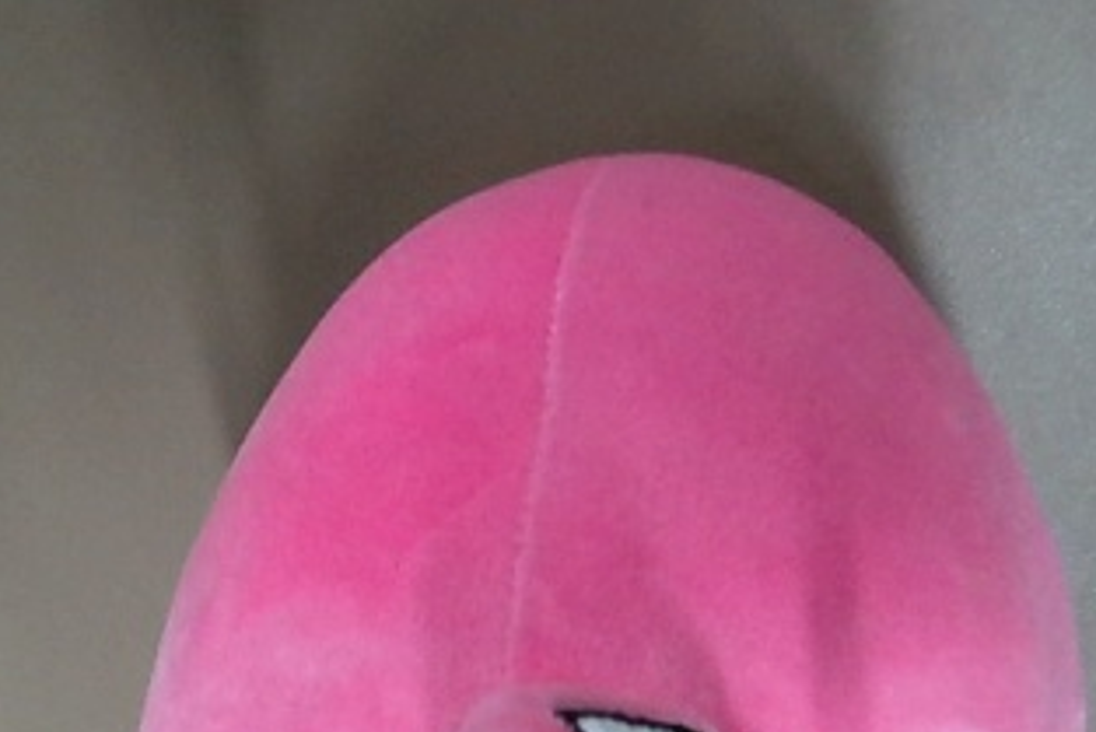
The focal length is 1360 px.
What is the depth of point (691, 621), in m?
0.170
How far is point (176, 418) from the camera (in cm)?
31.7
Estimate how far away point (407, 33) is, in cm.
28.6
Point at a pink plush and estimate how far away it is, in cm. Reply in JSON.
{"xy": [621, 558], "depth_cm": 17.1}
